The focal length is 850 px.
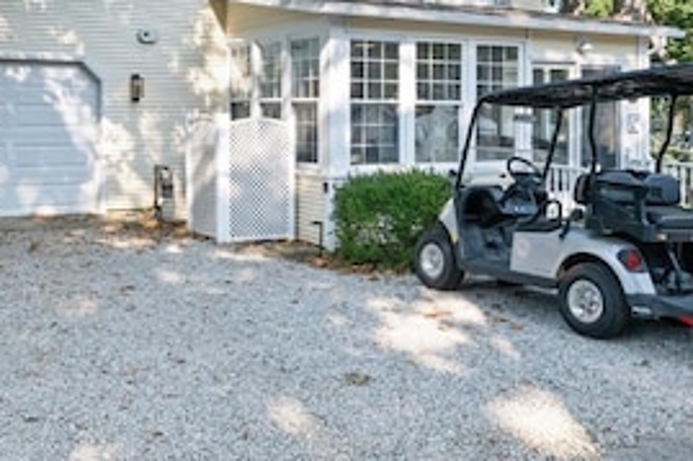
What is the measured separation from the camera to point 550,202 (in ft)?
25.9

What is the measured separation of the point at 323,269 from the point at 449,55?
401cm

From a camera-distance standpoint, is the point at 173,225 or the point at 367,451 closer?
the point at 367,451

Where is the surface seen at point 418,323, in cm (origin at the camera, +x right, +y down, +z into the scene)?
(54, 70, 689)

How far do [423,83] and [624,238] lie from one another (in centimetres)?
529

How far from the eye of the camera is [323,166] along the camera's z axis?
1032 centimetres

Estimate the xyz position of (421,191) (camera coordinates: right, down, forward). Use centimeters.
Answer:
(74, -42, 888)

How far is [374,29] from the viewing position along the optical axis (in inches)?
414

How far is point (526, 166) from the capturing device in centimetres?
851

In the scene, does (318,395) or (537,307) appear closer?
(318,395)

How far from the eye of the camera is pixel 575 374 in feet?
18.9

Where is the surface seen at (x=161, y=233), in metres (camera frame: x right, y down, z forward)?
(-2.42, 0.02, 10.92)

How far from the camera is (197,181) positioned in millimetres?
10871

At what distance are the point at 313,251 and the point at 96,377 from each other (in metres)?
5.10

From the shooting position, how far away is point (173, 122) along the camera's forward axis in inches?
493

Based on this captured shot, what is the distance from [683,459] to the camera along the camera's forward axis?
4576 mm

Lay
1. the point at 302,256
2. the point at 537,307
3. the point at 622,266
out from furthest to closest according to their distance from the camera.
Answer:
1. the point at 302,256
2. the point at 537,307
3. the point at 622,266

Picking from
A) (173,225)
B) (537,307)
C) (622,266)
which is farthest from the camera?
(173,225)

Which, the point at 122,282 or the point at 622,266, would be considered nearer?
the point at 622,266

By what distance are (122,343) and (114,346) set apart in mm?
79

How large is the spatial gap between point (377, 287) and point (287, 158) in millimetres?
3045

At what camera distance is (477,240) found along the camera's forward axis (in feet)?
25.4

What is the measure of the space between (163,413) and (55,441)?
0.64 m
